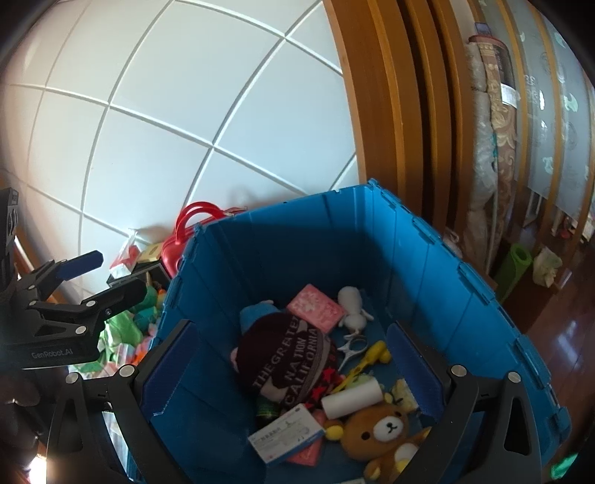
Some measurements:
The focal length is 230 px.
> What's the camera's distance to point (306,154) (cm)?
Close to 69.8 centimeters.
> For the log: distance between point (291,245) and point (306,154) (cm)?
The distance is about 35.2 centimeters.
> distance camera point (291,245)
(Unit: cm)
About 52.8 centimeters.
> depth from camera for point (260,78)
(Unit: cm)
Close to 53.1 centimeters.
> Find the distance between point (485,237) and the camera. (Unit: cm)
I'd estimate 81.1 centimeters.
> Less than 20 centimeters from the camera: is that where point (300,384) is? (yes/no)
No
